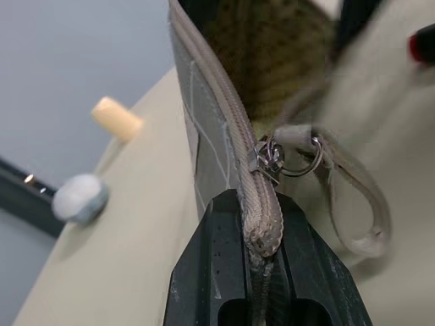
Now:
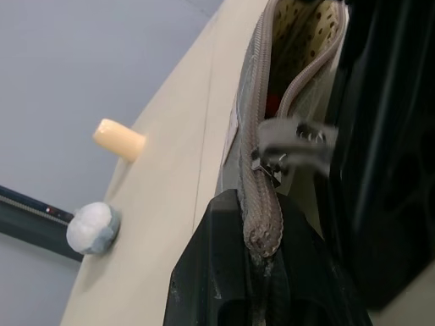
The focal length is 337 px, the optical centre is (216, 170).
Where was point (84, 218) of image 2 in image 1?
[73, 187]
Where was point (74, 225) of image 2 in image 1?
[62, 193]
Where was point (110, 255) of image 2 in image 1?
[94, 226]
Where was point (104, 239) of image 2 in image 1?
[91, 209]
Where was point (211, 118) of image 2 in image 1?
hidden
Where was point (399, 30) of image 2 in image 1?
moved
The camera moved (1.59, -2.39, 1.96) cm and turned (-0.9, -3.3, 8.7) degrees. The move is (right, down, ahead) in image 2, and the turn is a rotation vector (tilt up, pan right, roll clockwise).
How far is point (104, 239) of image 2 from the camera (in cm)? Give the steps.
Same point in image 1: (91, 209)
Lens distortion: small
Corrected for the turn = (91, 209) rotated by (0.9, 3.3, -8.7) degrees = (120, 220)
Parallax in y = 220 − 239 = -19 px
Pixels from centre = 220 − 170 = 50 px
Depth = (focal length × move down − pixels from centre × move ahead) / parallax = (337 × (-2.39) − 50 × 1.96) / (-19) = (-805.43 − 98) / (-19) = -903.43 / (-19) = 47.5 cm
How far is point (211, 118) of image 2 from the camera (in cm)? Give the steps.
Same point in image 1: hidden, so can't triangulate
Estimated depth ≈ 39.3 cm
